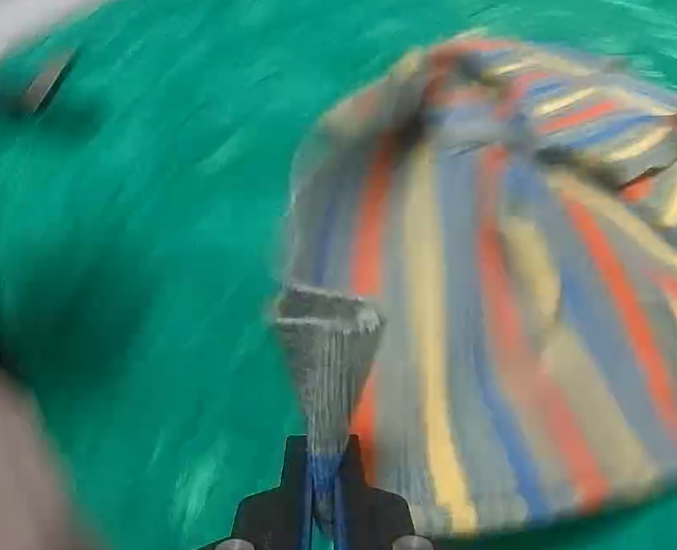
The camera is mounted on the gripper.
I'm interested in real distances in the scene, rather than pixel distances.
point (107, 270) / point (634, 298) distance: 29.3 cm
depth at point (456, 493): 16.1 cm
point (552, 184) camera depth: 25.4 cm
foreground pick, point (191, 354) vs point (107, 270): point (191, 354)
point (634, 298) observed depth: 20.1 cm
